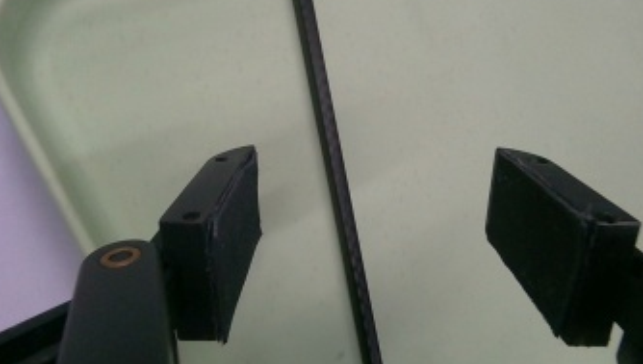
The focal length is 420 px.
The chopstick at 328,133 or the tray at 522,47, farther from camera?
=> the tray
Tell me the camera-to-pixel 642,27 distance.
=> about 9.9 inches
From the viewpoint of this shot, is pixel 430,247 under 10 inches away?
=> yes
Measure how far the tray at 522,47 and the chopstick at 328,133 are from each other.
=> about 4.8 inches
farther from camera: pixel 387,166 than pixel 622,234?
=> yes
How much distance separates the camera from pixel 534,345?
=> about 6.2 inches
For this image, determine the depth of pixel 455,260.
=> about 6.0 inches
